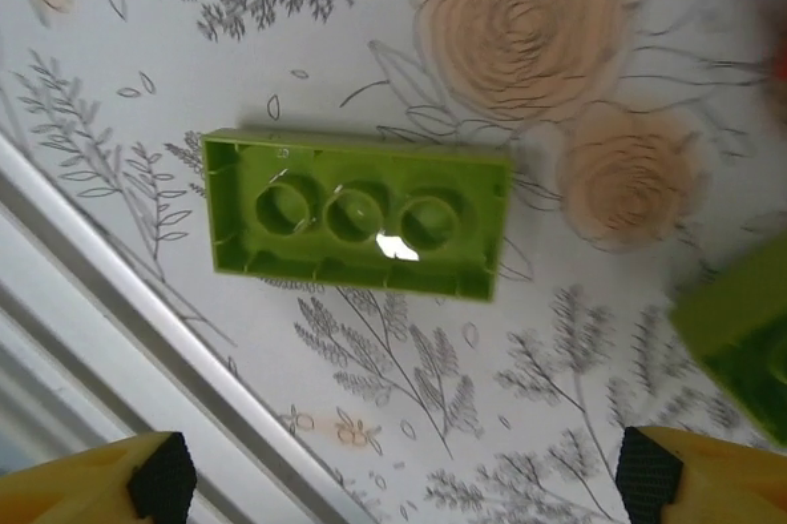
Compared to the aluminium rail at [77, 310], is the upturned green brick at [356, 217] down or up on screen? -> Up
Taking the aluminium rail at [77, 310] as the fixed target, in which direction, right or left, must the upturned green brick at [356, 217] travel within the frame? -> Left
